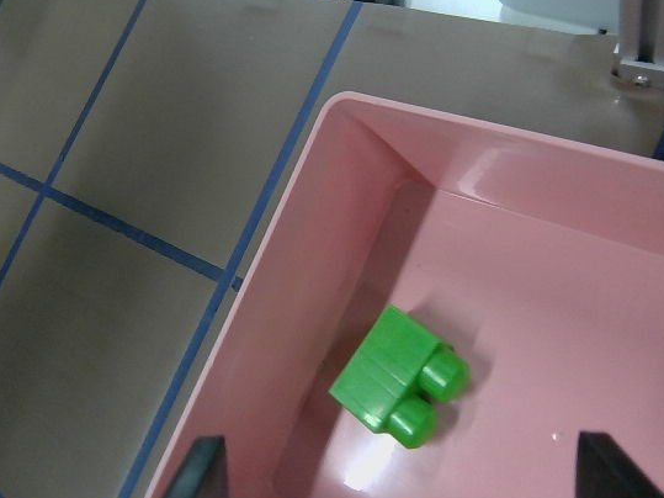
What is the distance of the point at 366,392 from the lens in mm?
323

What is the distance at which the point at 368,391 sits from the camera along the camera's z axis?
1.060ft

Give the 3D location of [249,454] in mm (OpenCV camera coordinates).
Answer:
(-49, 121, 343)

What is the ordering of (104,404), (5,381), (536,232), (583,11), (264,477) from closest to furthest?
(536,232) → (264,477) → (583,11) → (104,404) → (5,381)

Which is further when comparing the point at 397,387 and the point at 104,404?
the point at 104,404

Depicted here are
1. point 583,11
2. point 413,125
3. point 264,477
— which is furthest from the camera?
point 583,11

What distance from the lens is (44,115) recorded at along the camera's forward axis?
1.914ft

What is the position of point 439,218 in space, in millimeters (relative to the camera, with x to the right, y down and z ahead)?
(69, -19, 366)

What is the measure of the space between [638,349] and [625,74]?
158 mm

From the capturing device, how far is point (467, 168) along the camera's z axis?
31.5 cm

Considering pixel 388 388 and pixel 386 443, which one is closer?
pixel 388 388

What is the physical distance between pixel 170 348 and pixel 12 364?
0.567 ft

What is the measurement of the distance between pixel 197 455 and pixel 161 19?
503 millimetres

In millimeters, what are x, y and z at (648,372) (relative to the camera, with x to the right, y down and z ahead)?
(165, 65, 293)

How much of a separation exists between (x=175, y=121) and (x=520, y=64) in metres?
0.289

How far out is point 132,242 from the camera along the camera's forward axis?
485mm

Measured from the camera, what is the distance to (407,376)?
1.037 feet

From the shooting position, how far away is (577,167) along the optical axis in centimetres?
25.2

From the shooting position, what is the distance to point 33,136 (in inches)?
22.92

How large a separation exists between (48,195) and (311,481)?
37.0cm

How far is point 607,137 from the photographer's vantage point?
335 mm

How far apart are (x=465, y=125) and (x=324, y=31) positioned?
0.231 meters

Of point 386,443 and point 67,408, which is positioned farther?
point 67,408
